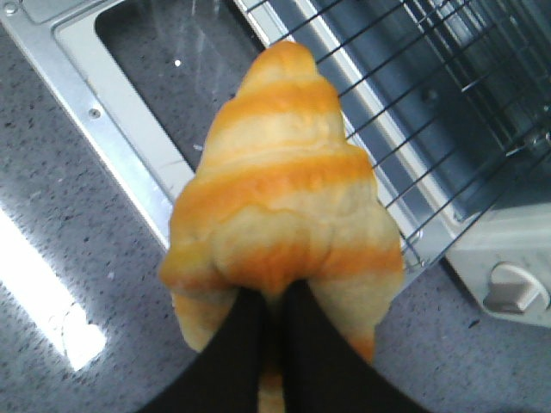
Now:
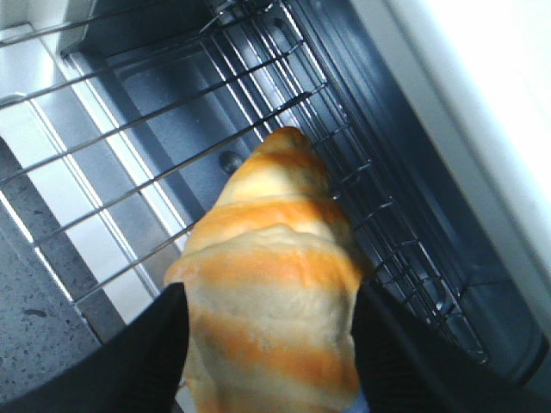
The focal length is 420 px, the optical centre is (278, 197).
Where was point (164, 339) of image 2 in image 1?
on the gripper
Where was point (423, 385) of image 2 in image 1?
on the gripper
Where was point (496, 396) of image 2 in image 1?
on the gripper
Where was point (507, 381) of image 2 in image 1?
on the gripper
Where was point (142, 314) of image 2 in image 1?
on the gripper
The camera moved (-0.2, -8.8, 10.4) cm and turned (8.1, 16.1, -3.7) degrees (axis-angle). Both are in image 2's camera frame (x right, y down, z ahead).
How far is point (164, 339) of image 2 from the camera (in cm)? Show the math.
Same point in image 1: it moves with the camera, so can't triangulate
Estimated depth ~ 8.8 cm
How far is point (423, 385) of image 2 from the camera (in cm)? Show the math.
Same point in image 1: it moves with the camera, so can't triangulate
Estimated depth ~ 7.0 cm
